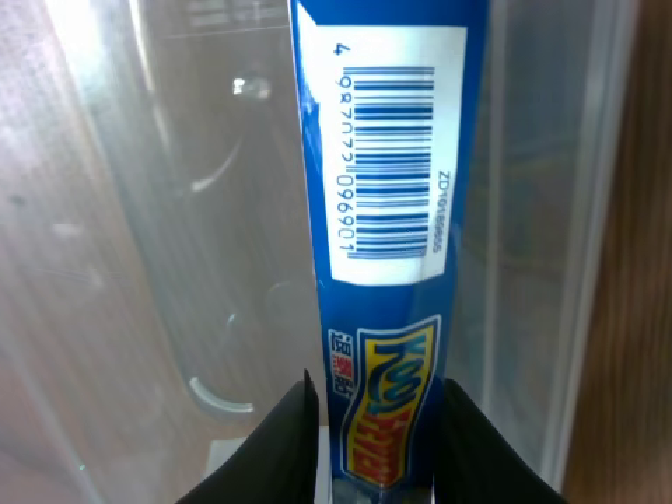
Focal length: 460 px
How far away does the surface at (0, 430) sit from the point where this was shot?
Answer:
It's roughly 8.4 inches from the lens.
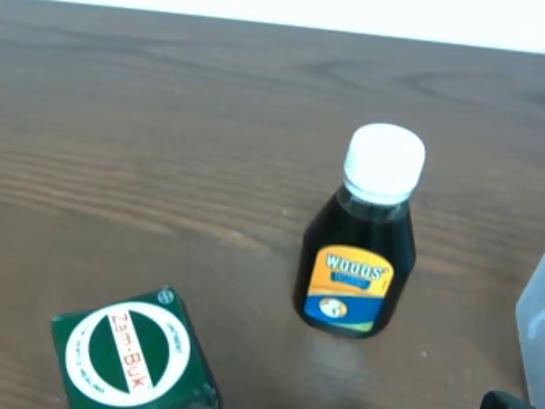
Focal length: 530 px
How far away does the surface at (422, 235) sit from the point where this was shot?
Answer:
It's roughly 13.9 inches from the lens.
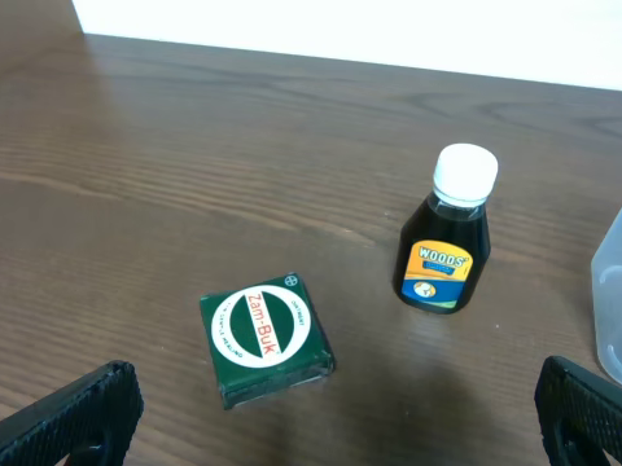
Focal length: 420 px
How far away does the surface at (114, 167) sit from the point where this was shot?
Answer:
It's roughly 15.9 inches from the lens.
